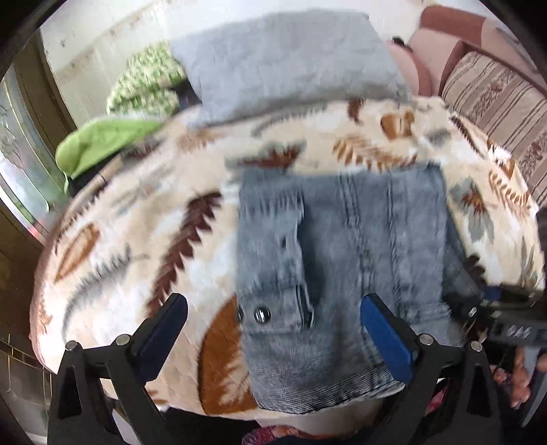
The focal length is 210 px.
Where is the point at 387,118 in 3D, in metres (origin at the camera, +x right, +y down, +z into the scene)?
(0.284, -0.288, 0.403)

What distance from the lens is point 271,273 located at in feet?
0.512

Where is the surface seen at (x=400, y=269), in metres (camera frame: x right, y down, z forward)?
(0.103, 0.028, 0.146)

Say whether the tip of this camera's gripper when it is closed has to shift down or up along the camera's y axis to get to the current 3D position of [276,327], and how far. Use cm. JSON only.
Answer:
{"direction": "down", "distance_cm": 3.1}

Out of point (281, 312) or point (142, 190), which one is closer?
point (281, 312)

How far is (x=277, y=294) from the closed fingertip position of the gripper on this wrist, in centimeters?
1.8

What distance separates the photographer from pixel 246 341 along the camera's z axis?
0.150 m

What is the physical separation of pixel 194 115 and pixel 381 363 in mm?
649

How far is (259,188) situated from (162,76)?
596 millimetres

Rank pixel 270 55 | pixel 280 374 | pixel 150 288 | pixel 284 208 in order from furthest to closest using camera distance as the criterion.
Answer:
pixel 270 55 → pixel 150 288 → pixel 284 208 → pixel 280 374

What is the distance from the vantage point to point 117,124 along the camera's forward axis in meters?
0.403

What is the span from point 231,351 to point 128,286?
0.531 ft

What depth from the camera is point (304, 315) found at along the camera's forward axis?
5.26 inches

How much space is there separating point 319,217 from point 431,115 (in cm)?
61.0

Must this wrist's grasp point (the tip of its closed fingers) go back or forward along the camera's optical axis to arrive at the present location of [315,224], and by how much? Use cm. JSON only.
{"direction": "forward", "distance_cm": 4.1}

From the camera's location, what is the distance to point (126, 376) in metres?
0.044

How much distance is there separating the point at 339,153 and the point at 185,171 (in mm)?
280

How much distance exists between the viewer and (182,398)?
0.482 feet

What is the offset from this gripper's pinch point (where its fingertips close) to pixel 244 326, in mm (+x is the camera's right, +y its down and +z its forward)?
(-22, 37, 24)

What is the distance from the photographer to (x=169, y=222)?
0.275 metres

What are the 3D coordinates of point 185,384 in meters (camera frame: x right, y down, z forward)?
(-0.086, 0.148, 0.157)

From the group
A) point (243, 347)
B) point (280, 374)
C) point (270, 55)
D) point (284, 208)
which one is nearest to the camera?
point (280, 374)

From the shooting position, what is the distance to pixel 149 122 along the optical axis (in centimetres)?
45.6

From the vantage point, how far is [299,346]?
0.129 m

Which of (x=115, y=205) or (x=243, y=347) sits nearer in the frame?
(x=243, y=347)

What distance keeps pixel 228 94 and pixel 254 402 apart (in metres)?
0.575

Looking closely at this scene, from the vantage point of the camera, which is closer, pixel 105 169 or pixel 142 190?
pixel 142 190
